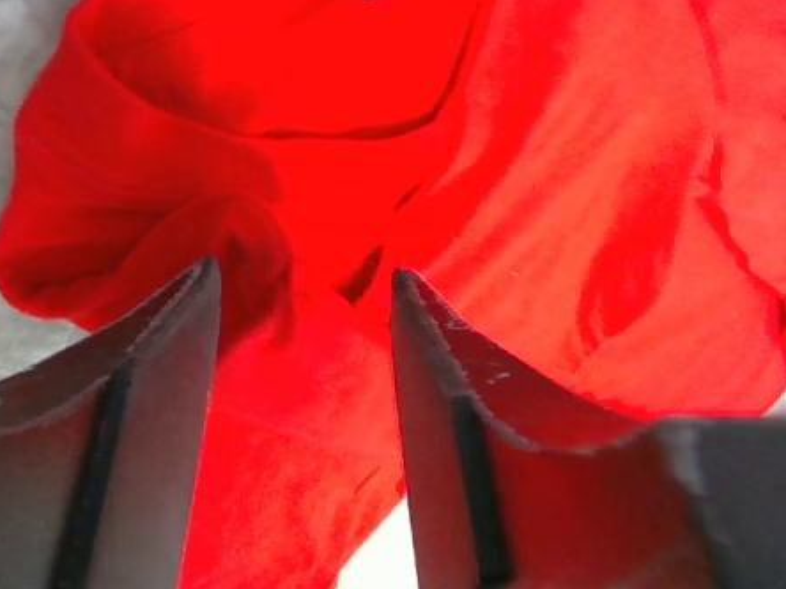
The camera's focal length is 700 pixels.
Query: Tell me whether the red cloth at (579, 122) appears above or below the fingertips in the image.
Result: above
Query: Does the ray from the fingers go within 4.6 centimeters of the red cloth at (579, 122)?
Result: no
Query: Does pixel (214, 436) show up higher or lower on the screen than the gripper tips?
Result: lower
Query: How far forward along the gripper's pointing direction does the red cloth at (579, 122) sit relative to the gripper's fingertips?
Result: 10.5 centimeters
